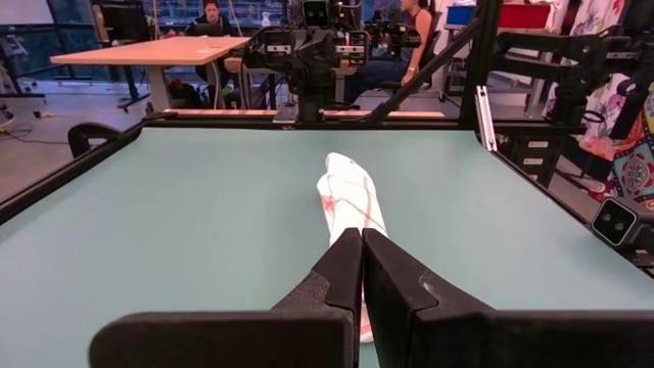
Q: camera to the surface at (299, 81) distance pls
A: approximately 688 millimeters
Q: farther from camera: the surface at (171, 302) or the surface at (208, 93)?
A: the surface at (208, 93)
Q: Please report the distance between the lens and the surface at (63, 36).
A: approximately 3835 millimeters
Q: The surface at (264, 51) to the surface at (263, 126), how far?
A: approximately 214 millimeters
Q: Distance of the surface at (299, 81) relative to the surface at (171, 302)?
A: approximately 505 millimeters
Q: Is the surface at (264, 51) nearer to the point the photo was taken from than the surface at (263, 126)? Yes or no?
A: yes
Q: What's the camera's distance to the surface at (94, 134)?
A: approximately 687 millimeters
Q: What is the direct line distance between the surface at (63, 36) and the surface at (208, 93)?
A: approximately 2767 millimeters
